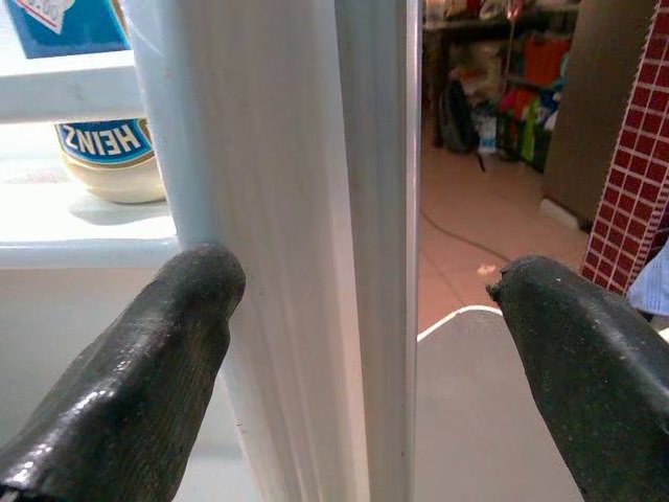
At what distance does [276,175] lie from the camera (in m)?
0.117

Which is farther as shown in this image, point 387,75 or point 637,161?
point 637,161

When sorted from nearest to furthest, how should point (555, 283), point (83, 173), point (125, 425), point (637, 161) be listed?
1. point (125, 425)
2. point (555, 283)
3. point (83, 173)
4. point (637, 161)

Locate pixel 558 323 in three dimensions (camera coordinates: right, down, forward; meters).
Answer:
(0.042, 0.014, 0.077)

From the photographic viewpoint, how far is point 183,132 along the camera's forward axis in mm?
97

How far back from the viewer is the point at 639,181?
1.000 m

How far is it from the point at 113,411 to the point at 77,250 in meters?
0.091

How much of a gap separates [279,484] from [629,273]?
1.182 m

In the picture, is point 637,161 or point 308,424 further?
point 637,161

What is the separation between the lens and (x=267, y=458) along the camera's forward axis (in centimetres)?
17.6

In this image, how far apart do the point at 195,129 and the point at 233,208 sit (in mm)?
23

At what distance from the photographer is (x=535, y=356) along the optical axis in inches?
3.39

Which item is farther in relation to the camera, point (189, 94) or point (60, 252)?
point (60, 252)

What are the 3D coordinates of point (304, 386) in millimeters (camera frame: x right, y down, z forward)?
(-12, 56, 169)

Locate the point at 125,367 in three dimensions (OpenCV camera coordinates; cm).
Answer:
(-2.9, 1.7, 5.9)

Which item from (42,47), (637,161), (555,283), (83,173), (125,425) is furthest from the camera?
(637,161)

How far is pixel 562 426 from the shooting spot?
3.00 inches

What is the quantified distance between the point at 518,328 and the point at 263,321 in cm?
7.9

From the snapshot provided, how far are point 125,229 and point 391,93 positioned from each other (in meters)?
0.094

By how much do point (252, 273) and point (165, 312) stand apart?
5.7 centimetres

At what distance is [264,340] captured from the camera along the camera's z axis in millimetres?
142

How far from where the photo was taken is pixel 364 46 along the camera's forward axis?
126 mm

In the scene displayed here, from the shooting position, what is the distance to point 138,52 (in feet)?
0.297
